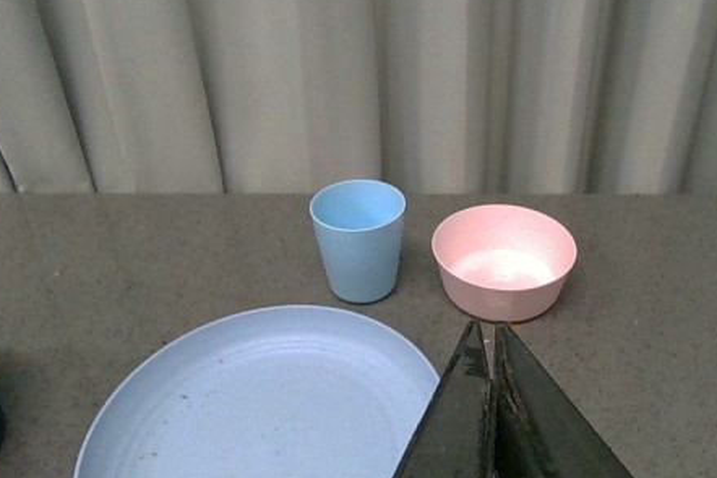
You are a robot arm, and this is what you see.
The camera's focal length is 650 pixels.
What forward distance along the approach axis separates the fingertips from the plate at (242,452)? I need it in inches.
7.6 inches
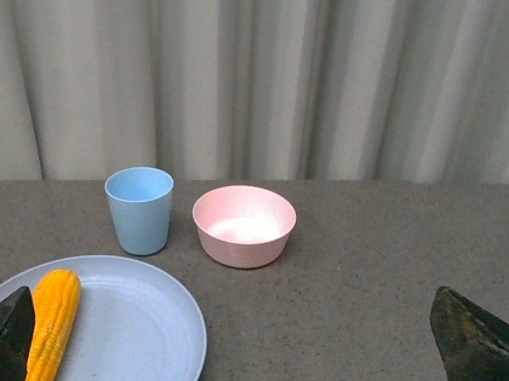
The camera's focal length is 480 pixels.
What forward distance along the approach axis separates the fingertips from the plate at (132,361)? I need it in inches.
8.5 inches
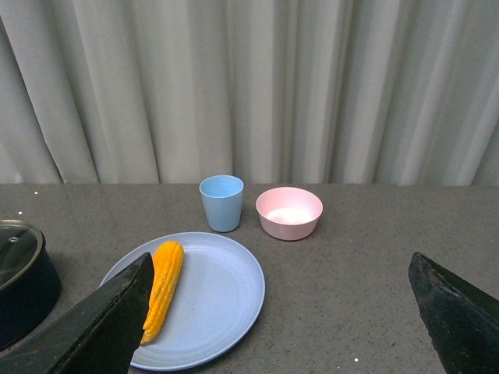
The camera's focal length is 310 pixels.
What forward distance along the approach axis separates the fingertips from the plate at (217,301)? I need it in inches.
8.4 inches
